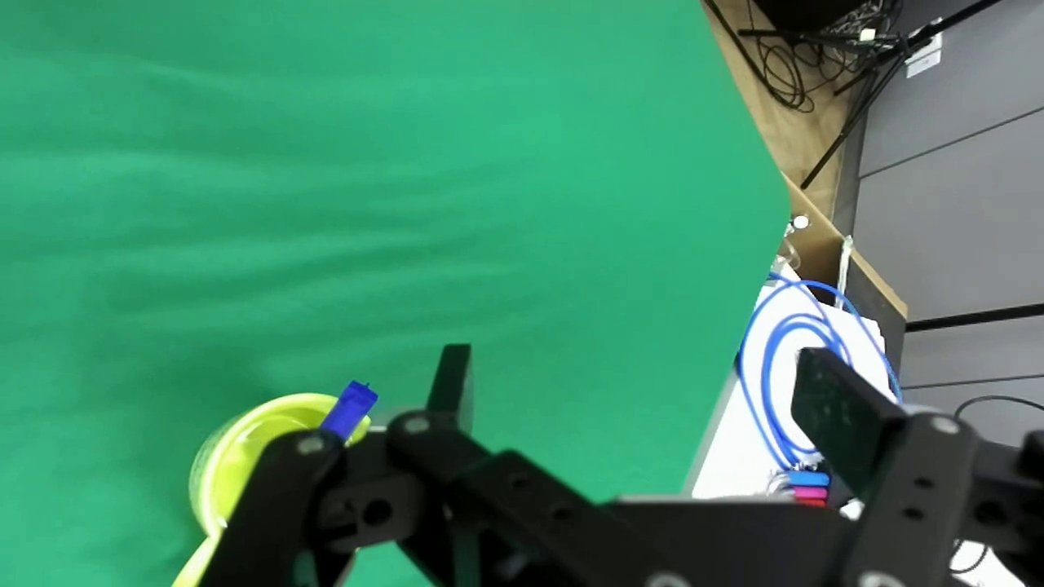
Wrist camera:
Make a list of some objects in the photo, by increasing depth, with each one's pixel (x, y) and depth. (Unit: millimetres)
1. yellow cup: [220, 470], 274 mm
2. white paper: [736, 461], 622 mm
3. blue marker: [802, 478], 666 mm
4. cardboard box: [819, 245], 1411 mm
5. gray cabinet: [958, 227], 1963 mm
6. gray cabinet: [988, 75], 2158 mm
7. black tripod: [882, 65], 2538 mm

